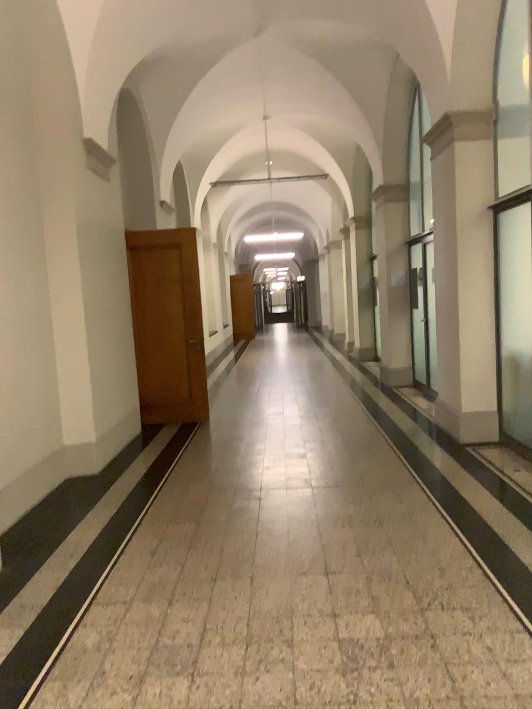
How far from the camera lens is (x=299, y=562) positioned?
3312 mm

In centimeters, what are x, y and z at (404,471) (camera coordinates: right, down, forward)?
(112, 97, 481)

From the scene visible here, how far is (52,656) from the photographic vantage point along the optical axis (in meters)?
2.54

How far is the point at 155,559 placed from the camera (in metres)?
3.43

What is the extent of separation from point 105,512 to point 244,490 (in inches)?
40.6

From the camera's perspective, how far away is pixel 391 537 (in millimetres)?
3564

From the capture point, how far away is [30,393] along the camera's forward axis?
4574 millimetres

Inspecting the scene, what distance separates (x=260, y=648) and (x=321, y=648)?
259mm

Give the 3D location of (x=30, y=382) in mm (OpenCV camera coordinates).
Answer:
(-1839, 232, 4586)

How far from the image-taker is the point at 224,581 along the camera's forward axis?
10.3 feet

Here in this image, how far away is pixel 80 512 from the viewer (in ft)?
13.9

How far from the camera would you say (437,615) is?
271 centimetres

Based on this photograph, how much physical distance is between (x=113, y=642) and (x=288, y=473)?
7.92 ft

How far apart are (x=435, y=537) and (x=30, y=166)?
412 cm

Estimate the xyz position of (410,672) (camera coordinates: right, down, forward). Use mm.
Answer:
(558, 1253, 2305)

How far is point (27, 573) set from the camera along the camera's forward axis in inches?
132
